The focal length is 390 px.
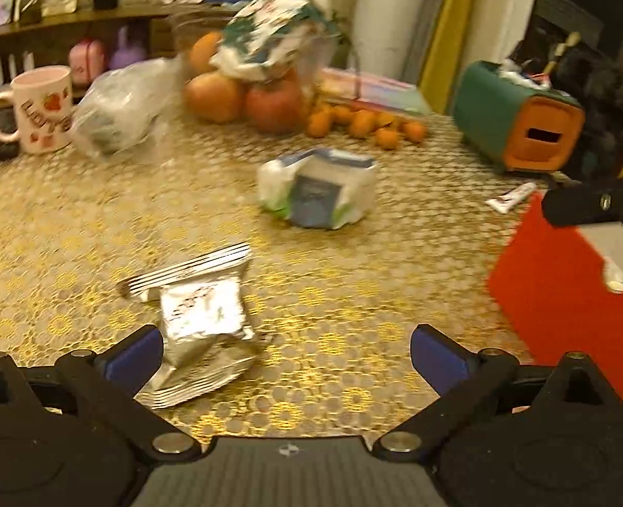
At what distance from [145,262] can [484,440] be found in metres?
0.293

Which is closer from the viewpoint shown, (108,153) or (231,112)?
(108,153)

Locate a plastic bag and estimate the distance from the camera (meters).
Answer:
(121,108), 0.365 meters

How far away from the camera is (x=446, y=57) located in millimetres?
1423

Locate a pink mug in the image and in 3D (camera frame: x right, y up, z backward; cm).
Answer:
(38, 108), at (-32.0, 16.8, -35.0)

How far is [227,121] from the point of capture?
495 millimetres

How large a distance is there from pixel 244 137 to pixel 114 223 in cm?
22.4

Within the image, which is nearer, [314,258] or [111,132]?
[314,258]

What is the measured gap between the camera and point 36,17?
108.6cm

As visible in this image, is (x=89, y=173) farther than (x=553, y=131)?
No

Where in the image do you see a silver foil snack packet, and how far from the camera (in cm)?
(199, 331), 21.7 cm

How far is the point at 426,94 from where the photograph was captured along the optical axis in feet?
5.000

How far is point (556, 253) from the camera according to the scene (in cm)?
26.3

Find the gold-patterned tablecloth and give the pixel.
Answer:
[33, 264]

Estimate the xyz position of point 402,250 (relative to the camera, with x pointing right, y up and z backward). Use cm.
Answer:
(8.7, 0.3, -36.4)

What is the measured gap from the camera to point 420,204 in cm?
43.3

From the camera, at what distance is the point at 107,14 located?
120.9cm

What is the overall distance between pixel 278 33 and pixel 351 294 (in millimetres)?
340

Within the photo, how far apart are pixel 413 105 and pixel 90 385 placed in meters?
0.600

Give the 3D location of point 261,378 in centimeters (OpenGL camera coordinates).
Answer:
(-3.2, -8.1, -24.2)

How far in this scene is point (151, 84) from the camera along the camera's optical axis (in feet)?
1.361
